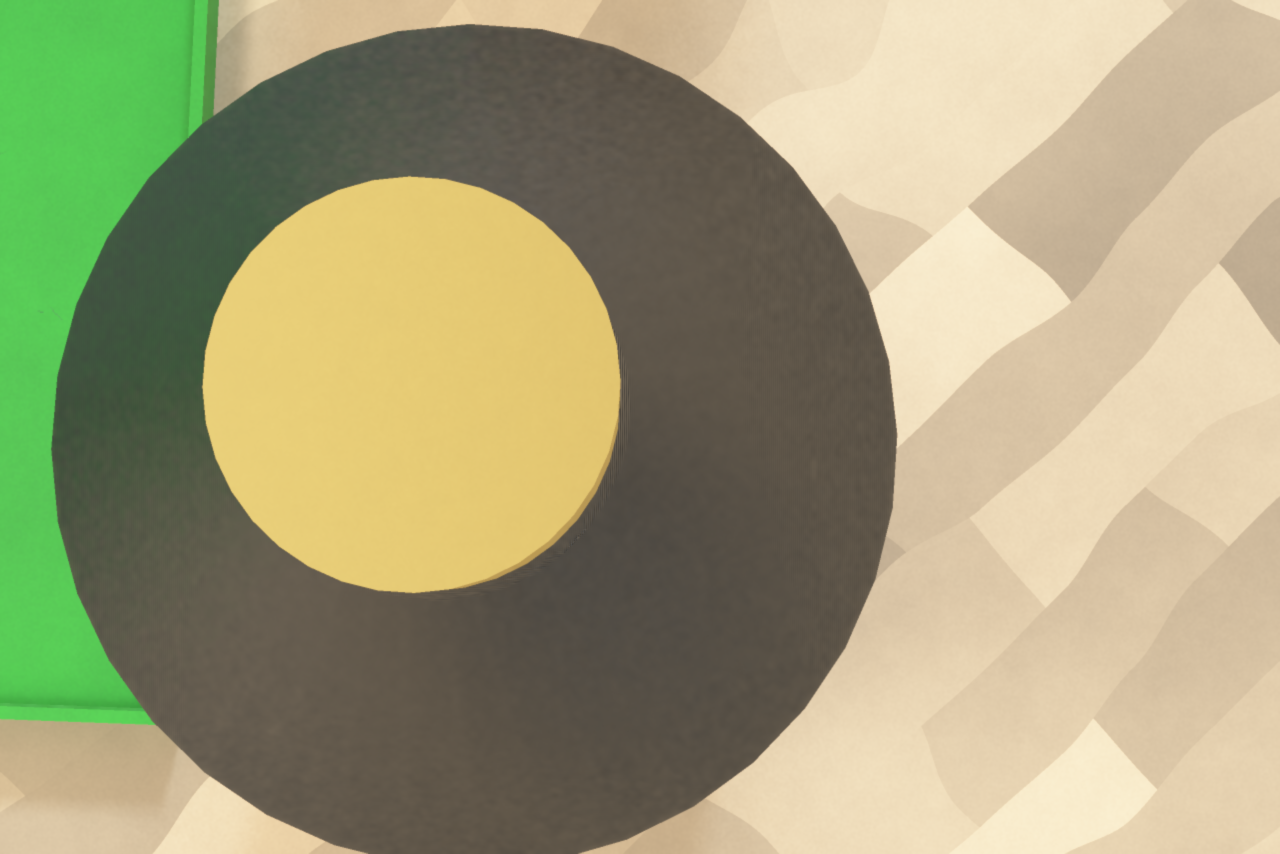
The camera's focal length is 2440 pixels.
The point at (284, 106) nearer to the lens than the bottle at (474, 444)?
No.

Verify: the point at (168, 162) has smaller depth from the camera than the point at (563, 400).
No.

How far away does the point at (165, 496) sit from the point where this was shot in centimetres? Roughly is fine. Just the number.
22

